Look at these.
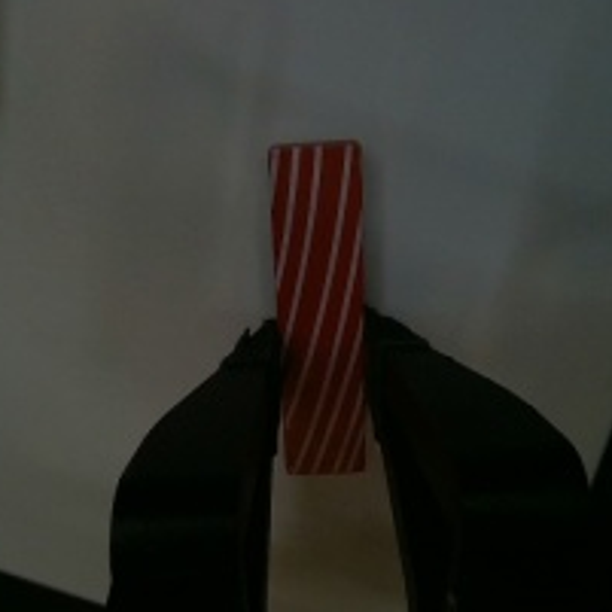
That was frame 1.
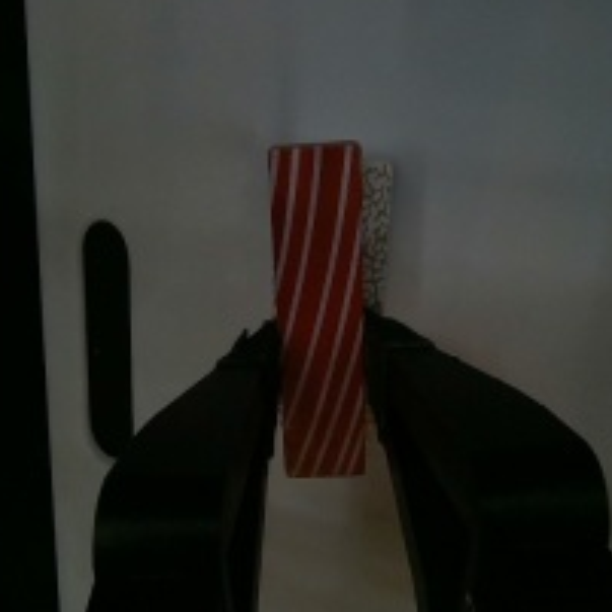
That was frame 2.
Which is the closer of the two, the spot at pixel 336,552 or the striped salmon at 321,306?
The striped salmon at 321,306.
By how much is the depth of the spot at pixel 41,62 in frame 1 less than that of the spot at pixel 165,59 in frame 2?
0.045 meters.
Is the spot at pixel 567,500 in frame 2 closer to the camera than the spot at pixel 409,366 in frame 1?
Yes.
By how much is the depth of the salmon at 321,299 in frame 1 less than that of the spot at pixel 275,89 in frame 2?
0.045 meters.
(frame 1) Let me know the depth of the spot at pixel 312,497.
0.162 meters.
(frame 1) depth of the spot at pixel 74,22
0.135 meters.
